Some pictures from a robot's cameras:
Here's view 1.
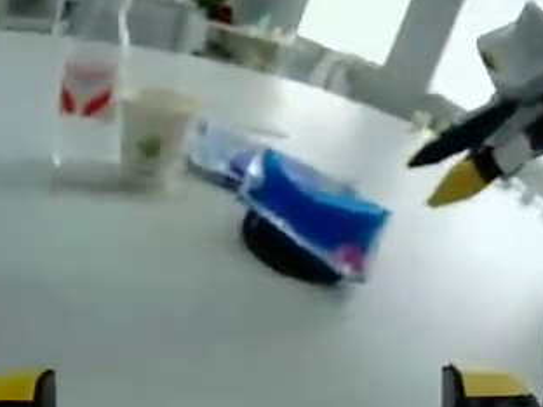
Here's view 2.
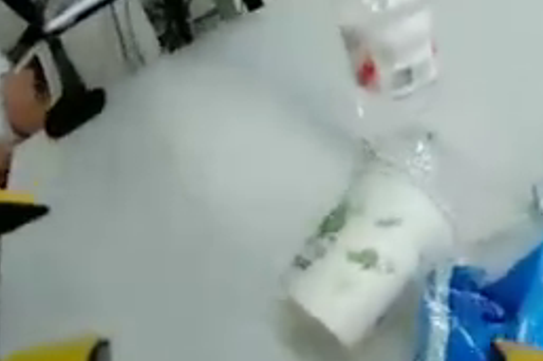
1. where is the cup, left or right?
right
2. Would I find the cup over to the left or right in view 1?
left
